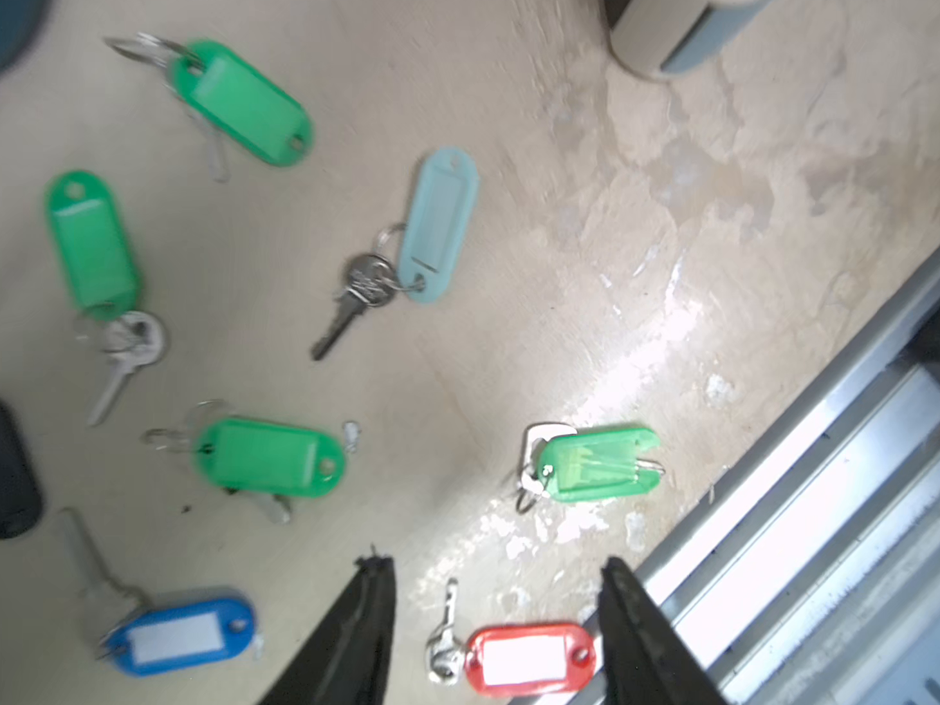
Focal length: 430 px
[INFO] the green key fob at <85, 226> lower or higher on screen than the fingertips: Higher.
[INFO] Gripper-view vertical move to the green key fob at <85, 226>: Up.
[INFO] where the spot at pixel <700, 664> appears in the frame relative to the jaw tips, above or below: Below.
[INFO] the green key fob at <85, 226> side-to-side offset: Left by 133 millimeters.
